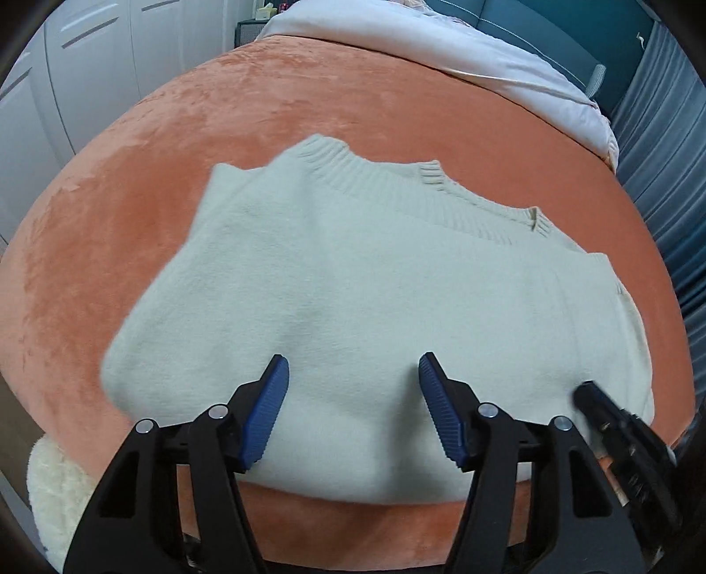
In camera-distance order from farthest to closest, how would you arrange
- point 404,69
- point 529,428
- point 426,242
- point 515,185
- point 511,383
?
point 404,69
point 515,185
point 426,242
point 511,383
point 529,428

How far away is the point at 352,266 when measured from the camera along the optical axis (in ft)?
0.54

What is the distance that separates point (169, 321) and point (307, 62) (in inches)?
24.03

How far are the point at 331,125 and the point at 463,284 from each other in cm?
26.2

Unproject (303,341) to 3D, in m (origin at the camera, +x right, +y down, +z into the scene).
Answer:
(-0.025, 0.027, 0.136)

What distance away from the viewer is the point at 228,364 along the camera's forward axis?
0.12 metres

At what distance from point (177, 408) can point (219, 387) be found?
26 mm

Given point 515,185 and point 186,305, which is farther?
point 515,185

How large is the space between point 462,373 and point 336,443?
8.1cm

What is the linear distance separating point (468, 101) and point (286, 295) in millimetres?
676

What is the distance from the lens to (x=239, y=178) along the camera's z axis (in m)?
0.18

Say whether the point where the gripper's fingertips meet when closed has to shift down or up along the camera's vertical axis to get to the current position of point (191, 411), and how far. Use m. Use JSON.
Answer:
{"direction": "down", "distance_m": 0.026}

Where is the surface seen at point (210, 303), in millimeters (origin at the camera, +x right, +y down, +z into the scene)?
(-77, 9, 132)

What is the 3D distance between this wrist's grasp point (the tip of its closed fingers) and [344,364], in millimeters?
7

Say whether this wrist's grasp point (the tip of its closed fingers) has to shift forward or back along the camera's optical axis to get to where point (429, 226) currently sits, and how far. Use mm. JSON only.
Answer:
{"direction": "forward", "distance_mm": 73}

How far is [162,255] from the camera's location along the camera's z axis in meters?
0.17

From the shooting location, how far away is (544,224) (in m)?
0.27

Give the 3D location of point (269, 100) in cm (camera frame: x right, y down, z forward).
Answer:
(-12.2, -27.6, 31.5)

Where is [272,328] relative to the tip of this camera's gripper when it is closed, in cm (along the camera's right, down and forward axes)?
(-4.1, -1.4, 0.4)

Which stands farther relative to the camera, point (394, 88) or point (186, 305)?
point (394, 88)

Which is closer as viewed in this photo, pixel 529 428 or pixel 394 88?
pixel 529 428

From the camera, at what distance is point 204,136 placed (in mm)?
246

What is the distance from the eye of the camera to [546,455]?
0.05m

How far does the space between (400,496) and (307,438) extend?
0.197 ft

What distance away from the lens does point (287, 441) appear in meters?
0.11

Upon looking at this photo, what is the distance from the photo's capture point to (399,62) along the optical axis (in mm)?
595

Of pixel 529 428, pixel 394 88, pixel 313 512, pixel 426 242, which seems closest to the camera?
pixel 529 428
